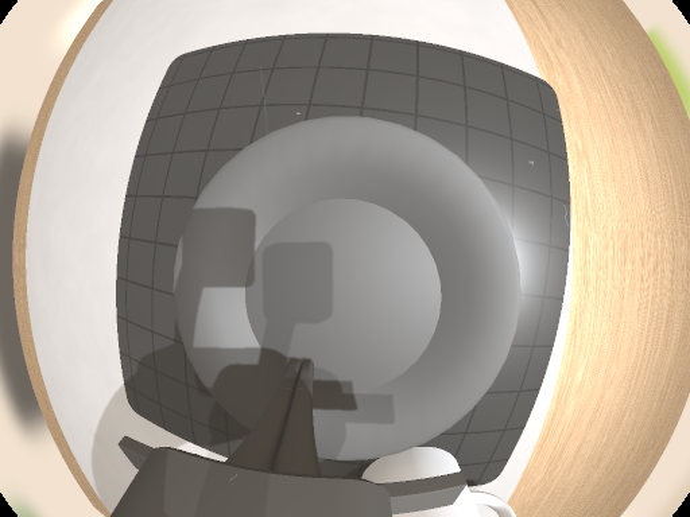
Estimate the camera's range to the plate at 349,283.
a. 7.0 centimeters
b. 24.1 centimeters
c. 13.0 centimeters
c.
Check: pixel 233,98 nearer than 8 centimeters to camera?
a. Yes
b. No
b.
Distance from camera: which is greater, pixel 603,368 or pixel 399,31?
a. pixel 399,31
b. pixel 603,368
b.
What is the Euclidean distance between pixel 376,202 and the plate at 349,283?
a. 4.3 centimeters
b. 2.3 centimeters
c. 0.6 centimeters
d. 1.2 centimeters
a.
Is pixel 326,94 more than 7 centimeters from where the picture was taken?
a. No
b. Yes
b.
